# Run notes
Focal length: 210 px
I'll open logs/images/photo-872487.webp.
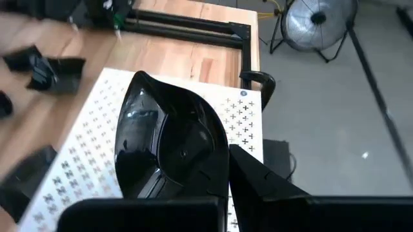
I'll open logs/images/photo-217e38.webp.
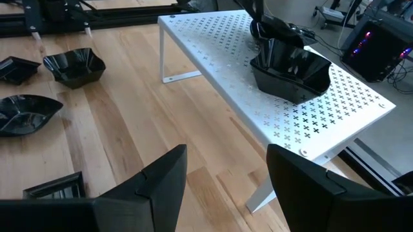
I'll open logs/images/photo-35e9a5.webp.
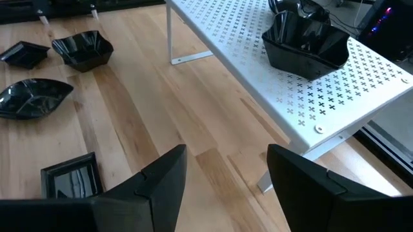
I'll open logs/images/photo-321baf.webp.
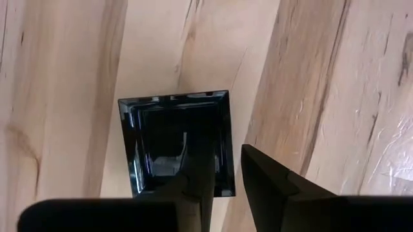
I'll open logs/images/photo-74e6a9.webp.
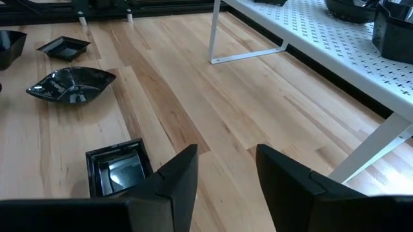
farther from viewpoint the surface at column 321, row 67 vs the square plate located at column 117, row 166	the surface at column 321, row 67
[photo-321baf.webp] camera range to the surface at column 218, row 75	5.1in
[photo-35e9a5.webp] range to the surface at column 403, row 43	82.9in
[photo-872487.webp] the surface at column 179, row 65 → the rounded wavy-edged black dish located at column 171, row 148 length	15.3in
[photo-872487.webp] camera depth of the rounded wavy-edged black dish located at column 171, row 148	5.0in
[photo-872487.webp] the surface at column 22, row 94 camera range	15.8in
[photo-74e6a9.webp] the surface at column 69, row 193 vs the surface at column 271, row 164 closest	the surface at column 271, row 164
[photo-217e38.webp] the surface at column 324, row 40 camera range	116.0in
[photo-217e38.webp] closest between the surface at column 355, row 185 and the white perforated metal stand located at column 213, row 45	the surface at column 355, row 185
